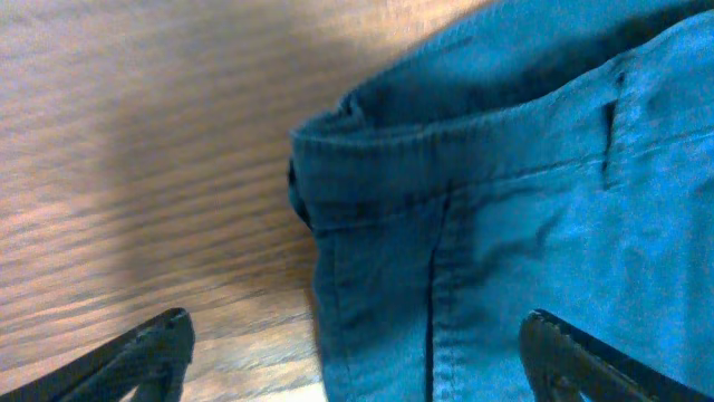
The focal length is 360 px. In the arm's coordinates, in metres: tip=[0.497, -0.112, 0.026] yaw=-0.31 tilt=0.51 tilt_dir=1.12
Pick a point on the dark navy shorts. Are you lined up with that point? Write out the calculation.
Dark navy shorts: at (502, 173)
Going straight down, the gripper lands at: (350, 304)
Error right in the image ≈ 0.055 m
Error up in the image ≈ 0.046 m
Image right, in the arm's axes = (cos(yaw), sin(yaw)) = (cos(-0.31), sin(-0.31)) = (0.952, -0.305)
Image up, in the arm's axes = (-sin(yaw), cos(yaw)) = (0.305, 0.952)
Move = error right × image right + error up × image up = 0.055 × (0.952, -0.305) + 0.046 × (0.305, 0.952) = (0.066, 0.027) m
Goal = tip + move = (0.497, -0.112) + (0.066, 0.027) = (0.563, -0.085) m
Length of the move = √(0.066² + 0.027²) = 0.071 m
Lined up (within 0.02 m)? 0.071 ≥ 0.02, so no
